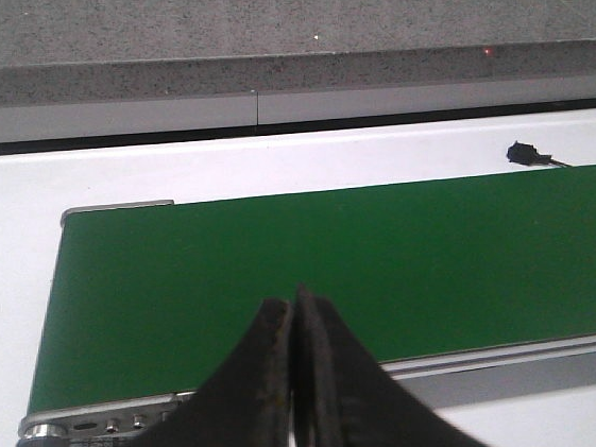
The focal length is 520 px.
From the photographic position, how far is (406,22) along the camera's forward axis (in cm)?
55.3

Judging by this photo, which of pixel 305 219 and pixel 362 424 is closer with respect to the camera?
pixel 362 424

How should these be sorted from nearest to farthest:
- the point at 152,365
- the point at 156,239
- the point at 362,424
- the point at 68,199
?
the point at 362,424
the point at 152,365
the point at 156,239
the point at 68,199

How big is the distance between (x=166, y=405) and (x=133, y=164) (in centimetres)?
30.2

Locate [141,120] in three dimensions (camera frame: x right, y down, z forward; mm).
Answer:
(-161, -106, 534)

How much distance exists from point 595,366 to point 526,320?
9.7cm

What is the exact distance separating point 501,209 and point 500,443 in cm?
16.2

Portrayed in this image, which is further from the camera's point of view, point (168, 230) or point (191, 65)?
point (191, 65)

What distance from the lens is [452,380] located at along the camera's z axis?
353 millimetres

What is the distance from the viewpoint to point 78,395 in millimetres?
284

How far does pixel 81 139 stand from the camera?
0.540 meters

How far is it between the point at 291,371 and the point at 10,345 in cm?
35.0

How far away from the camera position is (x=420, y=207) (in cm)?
39.4

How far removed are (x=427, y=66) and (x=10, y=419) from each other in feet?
1.548

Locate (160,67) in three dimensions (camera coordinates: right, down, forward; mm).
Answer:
(-128, -146, 484)

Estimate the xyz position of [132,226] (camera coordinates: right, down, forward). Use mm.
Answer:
(-118, 2, 371)

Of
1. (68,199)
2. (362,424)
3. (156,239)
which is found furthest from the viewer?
(68,199)

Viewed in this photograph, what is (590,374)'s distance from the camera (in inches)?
14.57

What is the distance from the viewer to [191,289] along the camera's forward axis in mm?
336

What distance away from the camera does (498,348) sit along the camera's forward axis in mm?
314

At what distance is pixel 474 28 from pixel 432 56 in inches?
2.56

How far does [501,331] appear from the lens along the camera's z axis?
32.0 cm

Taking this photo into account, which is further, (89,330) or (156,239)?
(156,239)
